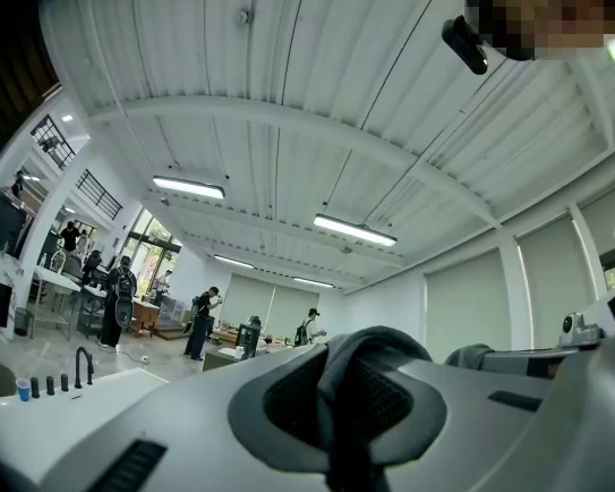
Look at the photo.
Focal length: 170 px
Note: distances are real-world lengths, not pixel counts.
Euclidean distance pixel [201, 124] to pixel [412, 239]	3.37 metres
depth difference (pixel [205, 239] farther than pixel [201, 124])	2.91 metres
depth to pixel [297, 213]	2.75 metres
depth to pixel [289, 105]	1.32 metres
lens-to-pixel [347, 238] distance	3.06 metres
